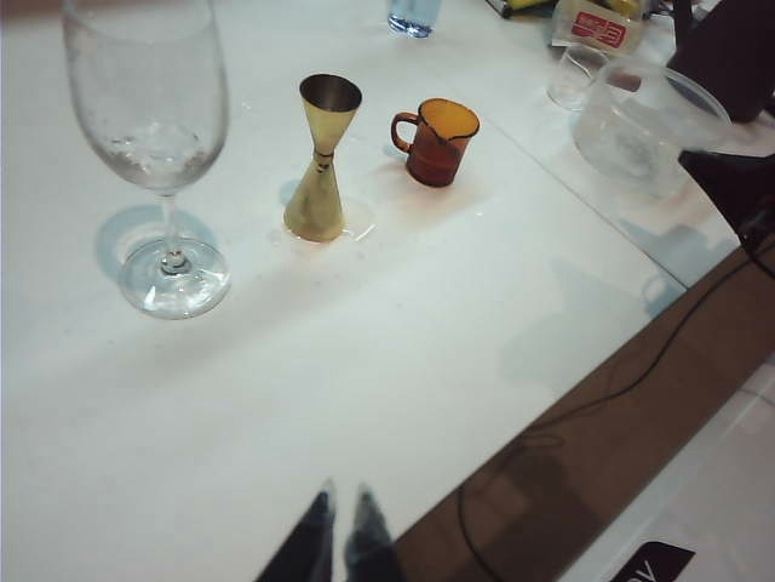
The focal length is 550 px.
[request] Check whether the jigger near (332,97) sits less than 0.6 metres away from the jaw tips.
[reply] Yes.
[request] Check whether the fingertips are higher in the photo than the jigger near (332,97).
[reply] No.
